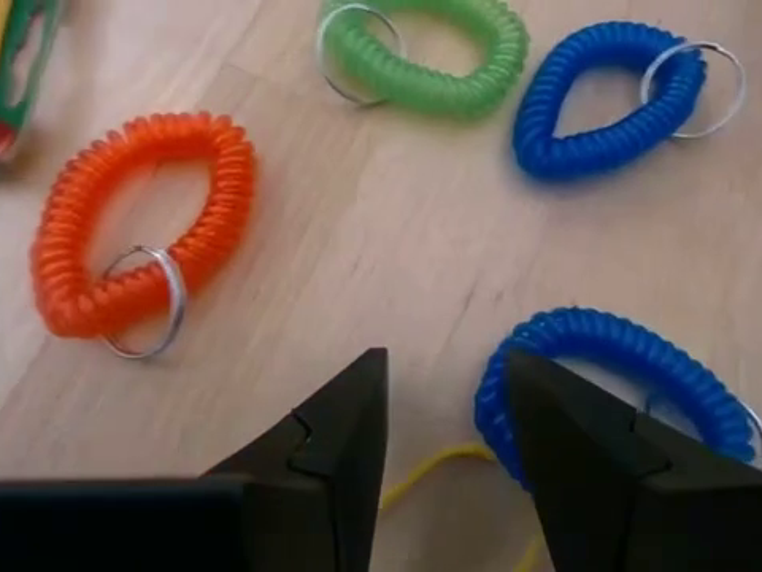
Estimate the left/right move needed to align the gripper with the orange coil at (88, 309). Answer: Left: 76 mm.
